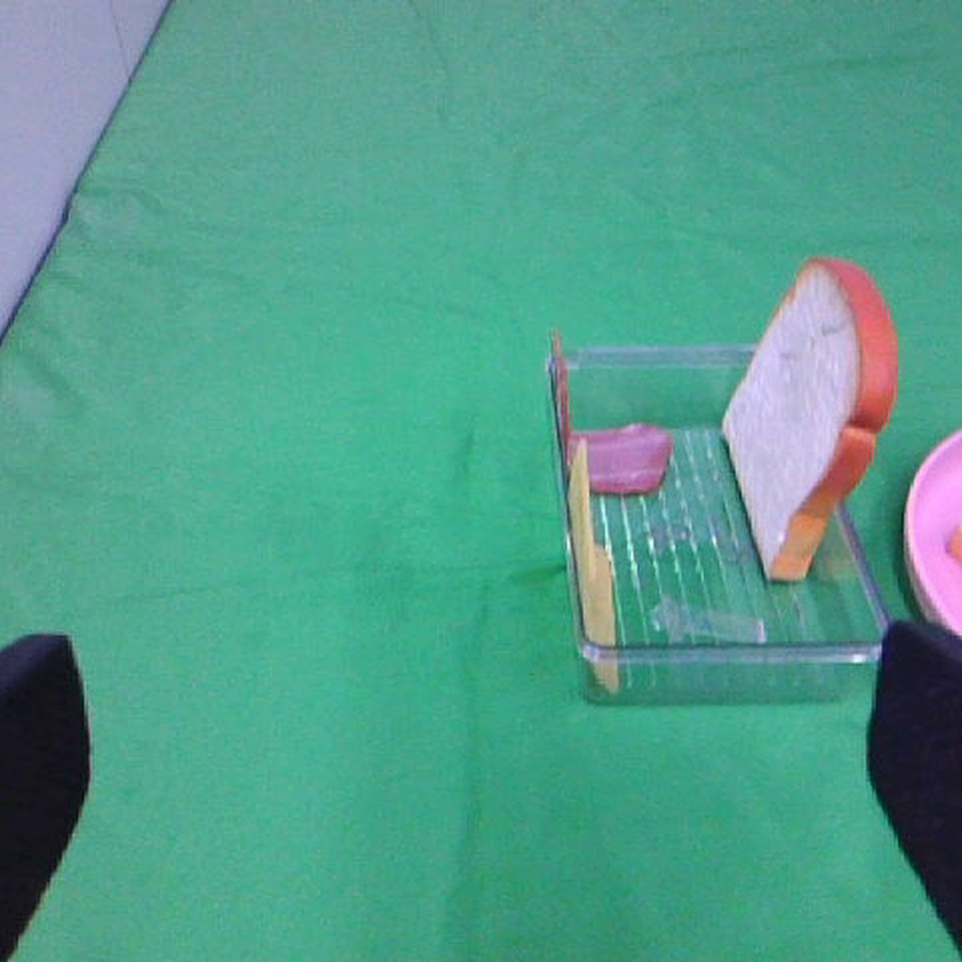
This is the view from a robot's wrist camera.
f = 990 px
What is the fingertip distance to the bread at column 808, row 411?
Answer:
about 37.5 centimeters
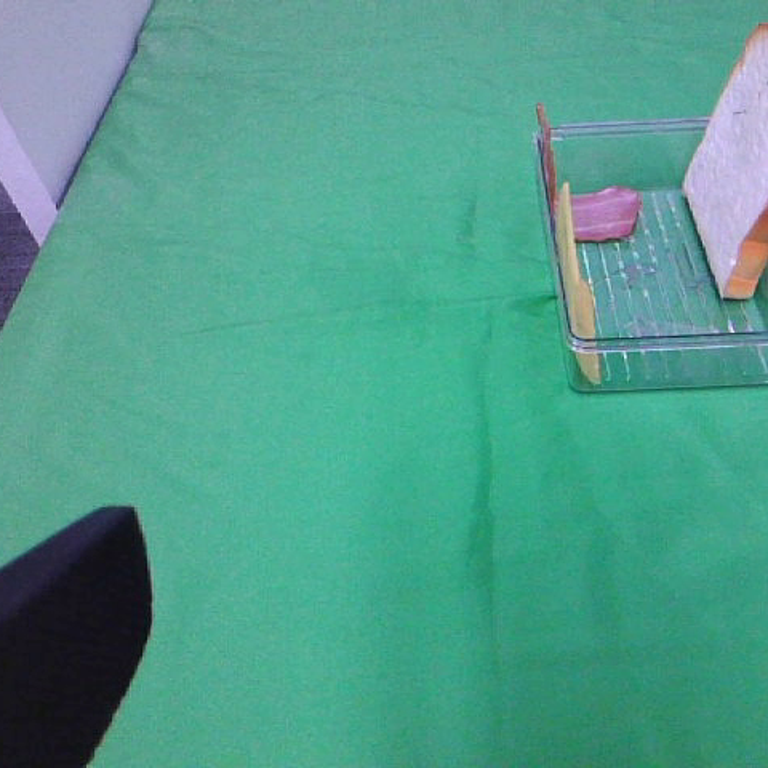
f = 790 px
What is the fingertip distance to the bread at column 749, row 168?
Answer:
about 38.7 centimeters
